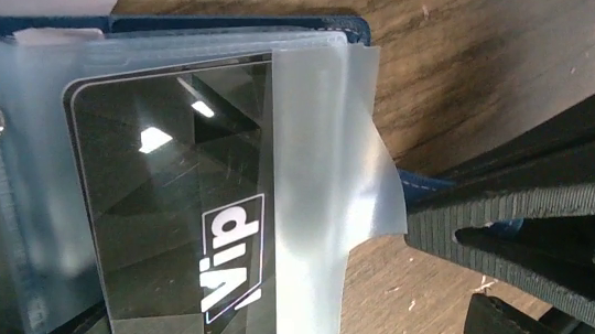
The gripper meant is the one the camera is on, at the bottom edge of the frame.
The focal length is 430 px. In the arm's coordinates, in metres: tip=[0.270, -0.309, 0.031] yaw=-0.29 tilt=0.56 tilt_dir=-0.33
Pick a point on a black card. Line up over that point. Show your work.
Black card: at (173, 142)
Spot straight below the gripper: (271, 290)
Error right in the picture ≈ -0.019 m
Error up in the picture ≈ 0.043 m
Picture right, in the arm's axes = (cos(yaw), sin(yaw)) = (cos(-0.29), sin(-0.29)) = (0.958, -0.286)
Picture up, in the arm's axes = (-sin(yaw), cos(yaw)) = (0.286, 0.958)
Move = error right · picture right + error up · picture up = -0.019 · (0.958, -0.286) + 0.043 · (0.286, 0.958) = (-0.006, 0.047) m
New position = tip + move = (0.270, -0.309) + (-0.006, 0.047) = (0.264, -0.262) m
Length of the move = √((-0.006)² + 0.047²) = 0.047 m
Already lined up (within 0.02 m)? 0.047 ≥ 0.02, so no
